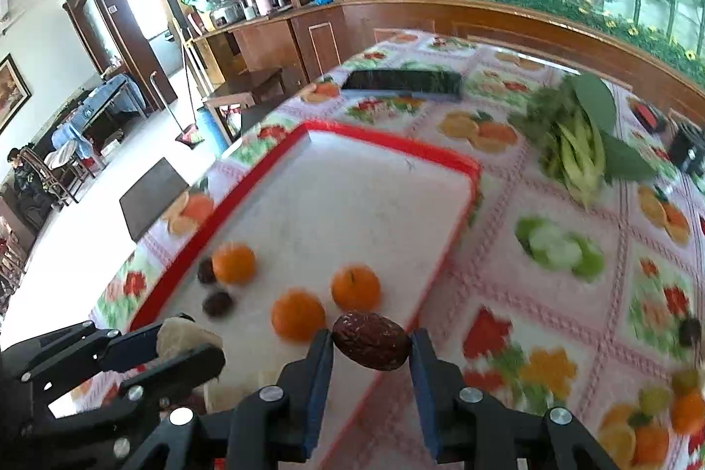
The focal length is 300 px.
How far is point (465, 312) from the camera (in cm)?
20.3
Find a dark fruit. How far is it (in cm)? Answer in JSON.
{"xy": [373, 341], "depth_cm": 11.3}
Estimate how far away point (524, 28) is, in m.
0.726
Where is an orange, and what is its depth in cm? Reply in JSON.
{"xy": [297, 312], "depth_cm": 18.9}
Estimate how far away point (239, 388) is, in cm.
19.4
